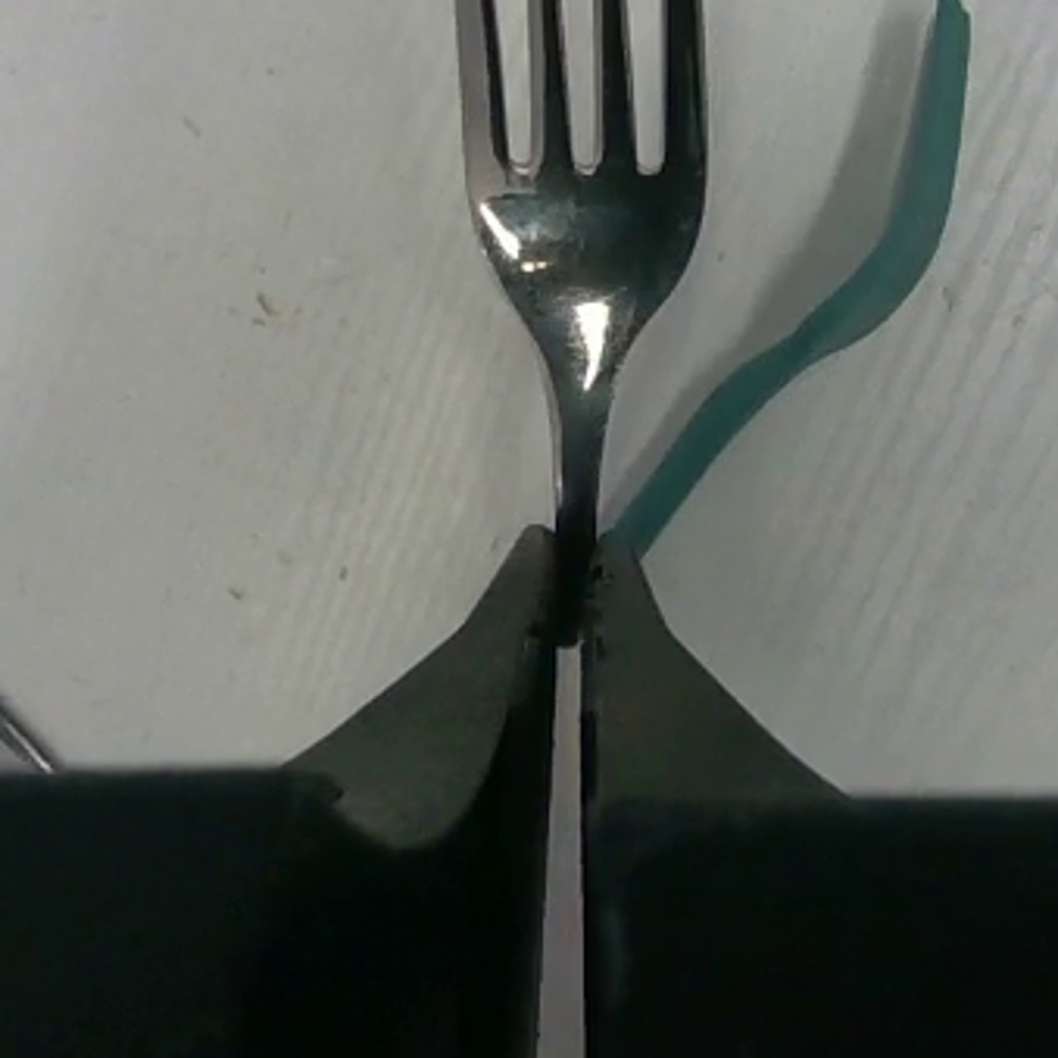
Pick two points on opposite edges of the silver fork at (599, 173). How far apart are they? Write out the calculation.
Actual size ≈ 2.9 cm
Edge pixels: (468, 182), (702, 167)
Size in the image = √((702 − 468)² + (182 − 167)²) = 234 px
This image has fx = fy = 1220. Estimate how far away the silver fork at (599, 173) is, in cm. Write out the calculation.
Distance = focal length × actual size / size in the image = 1220 × 2.9 / 234 = 15.1 cm
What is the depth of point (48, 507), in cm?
18.2
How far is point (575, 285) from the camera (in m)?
0.149
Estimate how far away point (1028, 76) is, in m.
0.162
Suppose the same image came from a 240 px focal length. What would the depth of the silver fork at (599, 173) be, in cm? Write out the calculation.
Distance = focal length × actual size / size in the image = 240 × 2.9 / 234 = 3.0 cm
